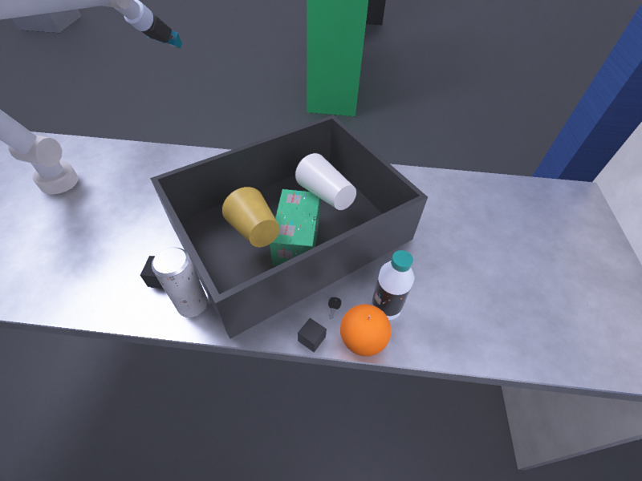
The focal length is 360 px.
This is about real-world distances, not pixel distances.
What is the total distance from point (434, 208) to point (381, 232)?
219 mm

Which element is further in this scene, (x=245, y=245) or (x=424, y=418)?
(x=424, y=418)

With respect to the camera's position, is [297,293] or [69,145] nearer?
[297,293]

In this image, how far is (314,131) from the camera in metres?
0.781

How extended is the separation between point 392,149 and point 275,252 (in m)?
1.542

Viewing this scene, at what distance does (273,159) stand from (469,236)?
440 millimetres

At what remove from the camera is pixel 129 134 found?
2.032 m

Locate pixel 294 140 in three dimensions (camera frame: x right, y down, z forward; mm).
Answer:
(-57, -213, 768)

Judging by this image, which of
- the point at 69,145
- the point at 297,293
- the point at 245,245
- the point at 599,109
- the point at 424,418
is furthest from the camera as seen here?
the point at 599,109

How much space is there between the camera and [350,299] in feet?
2.110

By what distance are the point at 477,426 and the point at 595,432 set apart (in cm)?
40.7

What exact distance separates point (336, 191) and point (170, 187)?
0.315m

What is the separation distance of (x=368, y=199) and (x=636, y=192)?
1.784 feet

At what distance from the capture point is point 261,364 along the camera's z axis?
1241mm

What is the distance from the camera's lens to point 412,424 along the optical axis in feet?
3.727

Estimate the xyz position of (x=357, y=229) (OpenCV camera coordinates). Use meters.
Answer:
(0.060, -0.018, 0.588)

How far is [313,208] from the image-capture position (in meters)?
0.674

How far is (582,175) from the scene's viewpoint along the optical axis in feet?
4.708

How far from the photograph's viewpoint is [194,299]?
1.893ft

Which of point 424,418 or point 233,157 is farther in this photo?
point 424,418

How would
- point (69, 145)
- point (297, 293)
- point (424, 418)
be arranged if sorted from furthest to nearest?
point (424, 418), point (69, 145), point (297, 293)

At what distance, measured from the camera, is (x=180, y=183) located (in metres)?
0.683

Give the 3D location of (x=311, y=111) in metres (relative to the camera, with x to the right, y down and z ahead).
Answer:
(-0.056, -0.791, 2.201)
